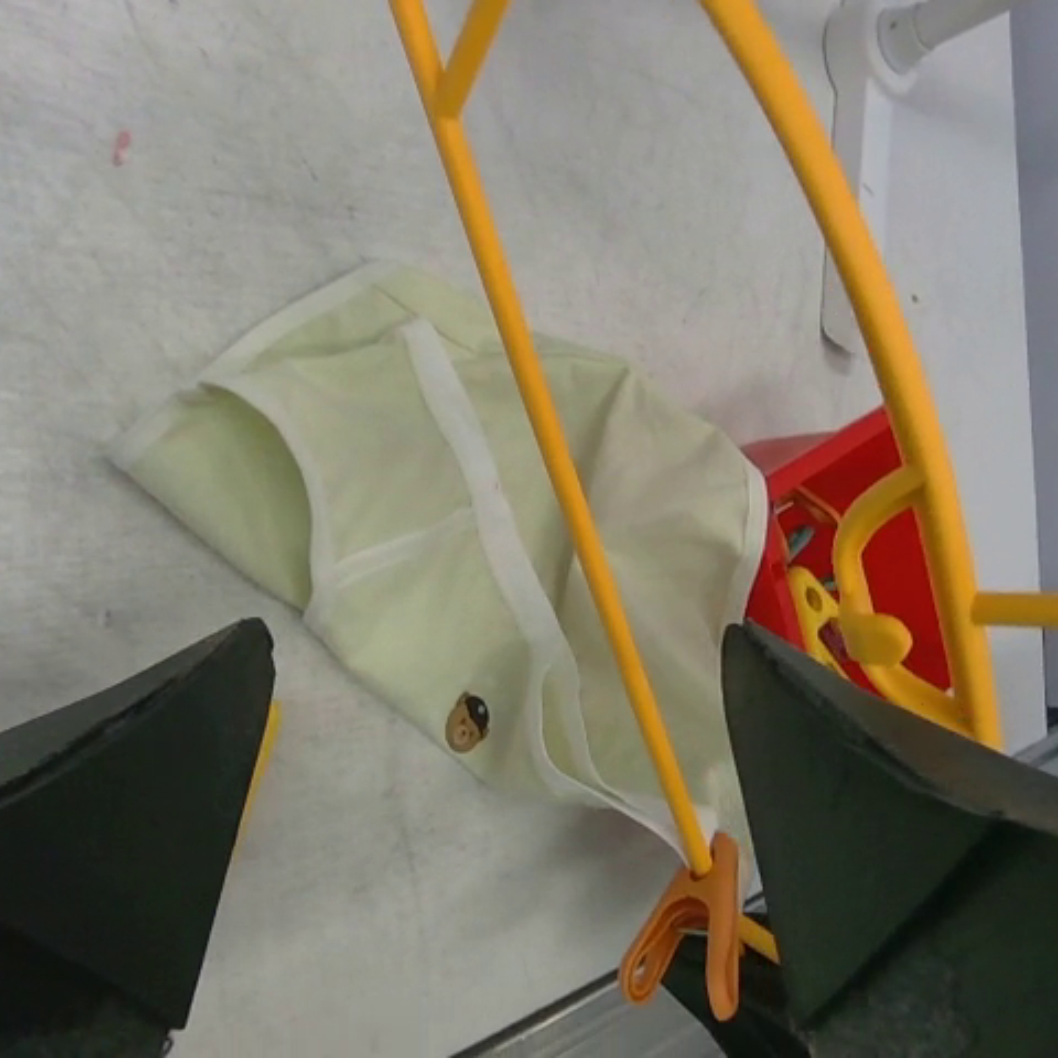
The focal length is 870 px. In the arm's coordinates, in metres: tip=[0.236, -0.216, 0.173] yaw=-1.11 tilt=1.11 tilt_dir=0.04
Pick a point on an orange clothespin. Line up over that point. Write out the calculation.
Orange clothespin: at (724, 933)
Where the gripper would land: (199, 620)
Error right in the image ≈ 0.112 m
Error up in the image ≈ -0.087 m
Image right, in the arm's axes = (cos(yaw), sin(yaw)) = (cos(-1.11), sin(-1.11)) = (0.445, -0.896)
Image up, in the arm's axes = (-sin(yaw), cos(yaw)) = (0.896, 0.445)
Move = error right × image right + error up × image up = 0.112 × (0.445, -0.896) + (-0.087) × (0.896, 0.445) = (-0.028, -0.139) m
New position = tip + move = (0.236, -0.216) + (-0.028, -0.139) = (0.208, -0.355) m
Length of the move = √((-0.028)² + (-0.139)²) = 0.142 m
Lined up before moving (within 0.02 m)? 0.142 ≥ 0.02, so no
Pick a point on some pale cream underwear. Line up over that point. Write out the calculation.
Pale cream underwear: at (470, 541)
Where the gripper would land: (199, 620)
Error right in the image ≈ 0.100 m
Error up in the image ≈ 0.030 m
Image right, in the arm's axes = (cos(yaw), sin(yaw)) = (cos(-1.11), sin(-1.11)) = (0.445, -0.896)
Image up, in the arm's axes = (-sin(yaw), cos(yaw)) = (0.896, 0.445)
Move = error right × image right + error up × image up = 0.100 × (0.445, -0.896) + 0.030 × (0.896, 0.445) = (0.071, -0.076) m
New position = tip + move = (0.236, -0.216) + (0.071, -0.076) = (0.307, -0.292) m
Length of the move = √(0.071² + (-0.076)²) = 0.104 m
Lined up before moving (within 0.02 m)? 0.104 ≥ 0.02, so no
